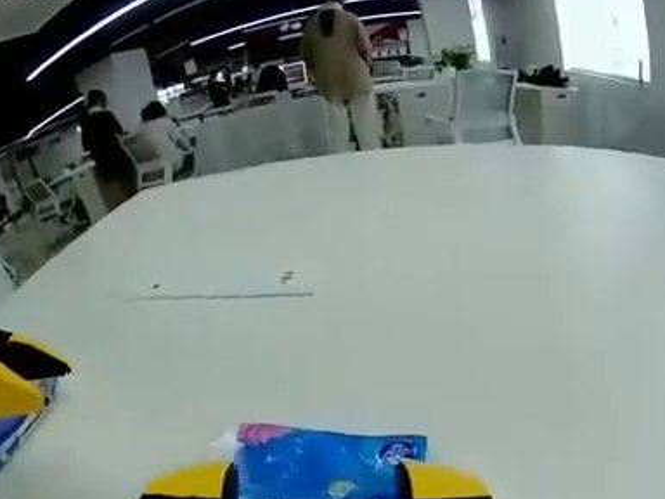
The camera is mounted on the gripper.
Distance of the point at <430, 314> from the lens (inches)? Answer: approximately 13.0 inches
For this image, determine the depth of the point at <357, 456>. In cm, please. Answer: approximately 19.9 centimeters
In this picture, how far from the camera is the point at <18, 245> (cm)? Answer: approximately 348.2 centimeters
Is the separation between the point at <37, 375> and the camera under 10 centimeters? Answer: no
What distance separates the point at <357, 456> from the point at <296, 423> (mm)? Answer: approximately 62 millimeters
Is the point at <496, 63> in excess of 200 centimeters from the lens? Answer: yes
